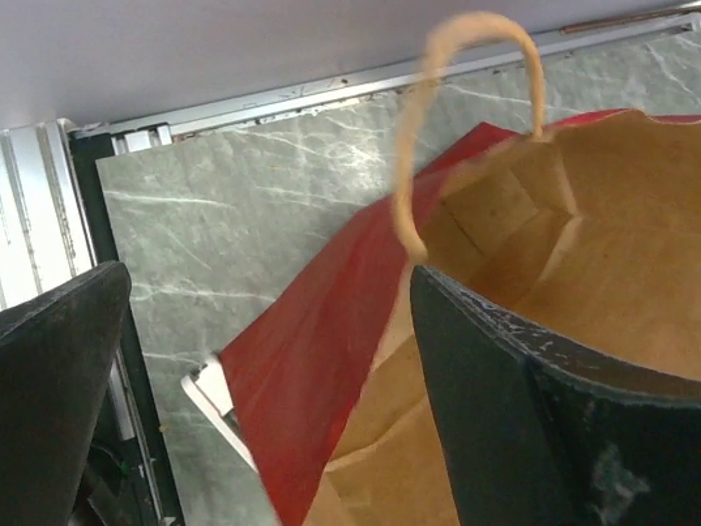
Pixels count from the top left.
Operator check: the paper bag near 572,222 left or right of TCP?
Hmm, right.
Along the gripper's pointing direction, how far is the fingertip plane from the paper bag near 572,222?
About 20 cm.
